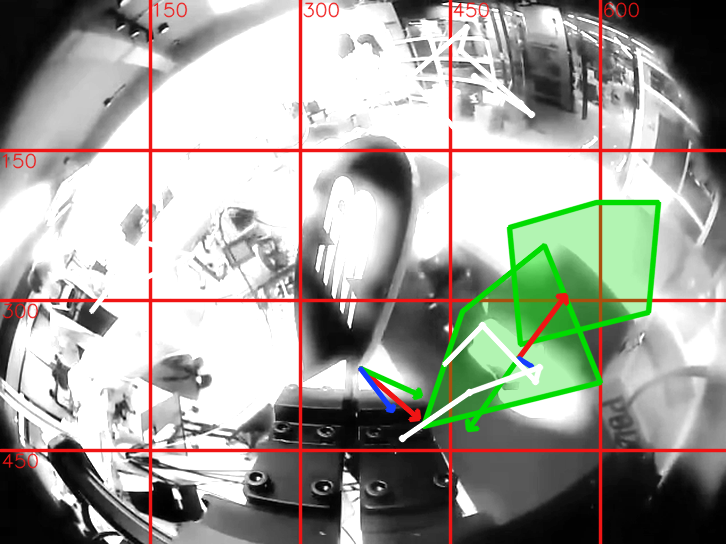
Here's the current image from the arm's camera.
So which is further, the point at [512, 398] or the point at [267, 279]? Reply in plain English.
Between the point at [267, 279] and the point at [512, 398], the one that lies farther from the camera is the point at [267, 279].
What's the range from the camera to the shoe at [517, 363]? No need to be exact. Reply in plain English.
The shoe at [517, 363] appears at a camera distance of 41 cm.
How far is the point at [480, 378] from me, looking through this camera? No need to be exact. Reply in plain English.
Seen from the camera, the point at [480, 378] lies at a depth of 50 cm.
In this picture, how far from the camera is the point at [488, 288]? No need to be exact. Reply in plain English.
From where the picture was taken, the point at [488, 288] is about 63 cm away.
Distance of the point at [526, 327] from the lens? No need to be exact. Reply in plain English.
In this image, the depth of the point at [526, 327] is roughly 53 cm.
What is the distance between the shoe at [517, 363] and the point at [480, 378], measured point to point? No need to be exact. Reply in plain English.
The vector from the shoe at [517, 363] to the point at [480, 378] has a length of 12 cm.
